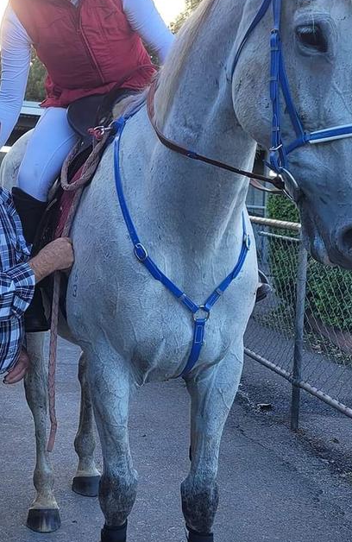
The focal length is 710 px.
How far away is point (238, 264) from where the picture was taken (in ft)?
8.47

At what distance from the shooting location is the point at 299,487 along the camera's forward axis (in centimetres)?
441

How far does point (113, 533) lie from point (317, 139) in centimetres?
170

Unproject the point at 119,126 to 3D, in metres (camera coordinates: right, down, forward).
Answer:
(-0.23, -0.58, 2.84)

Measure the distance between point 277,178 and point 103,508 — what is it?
4.74ft

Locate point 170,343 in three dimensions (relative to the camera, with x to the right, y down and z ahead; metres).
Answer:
(-0.02, 0.25, 2.46)

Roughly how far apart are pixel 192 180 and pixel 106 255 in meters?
0.43

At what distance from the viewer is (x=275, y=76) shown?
1875 mm

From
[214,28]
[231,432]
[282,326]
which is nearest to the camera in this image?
[214,28]

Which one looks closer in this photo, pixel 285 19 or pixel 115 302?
pixel 285 19

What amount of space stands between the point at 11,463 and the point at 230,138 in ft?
9.79

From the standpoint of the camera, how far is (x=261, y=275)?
334cm

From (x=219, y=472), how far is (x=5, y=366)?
2.32 m

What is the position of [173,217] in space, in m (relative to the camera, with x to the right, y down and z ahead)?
(-0.01, -0.19, 2.43)

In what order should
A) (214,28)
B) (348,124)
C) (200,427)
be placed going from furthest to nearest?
(200,427), (214,28), (348,124)

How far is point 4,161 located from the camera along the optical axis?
4298 millimetres

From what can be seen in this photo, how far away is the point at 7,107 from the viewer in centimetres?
335

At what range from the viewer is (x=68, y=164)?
10.3 ft

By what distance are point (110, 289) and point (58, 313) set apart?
1.77 ft

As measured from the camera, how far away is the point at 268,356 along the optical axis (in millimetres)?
6509

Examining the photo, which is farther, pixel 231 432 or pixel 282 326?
pixel 282 326

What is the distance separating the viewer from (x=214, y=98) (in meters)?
2.23

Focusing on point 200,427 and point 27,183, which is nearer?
point 200,427
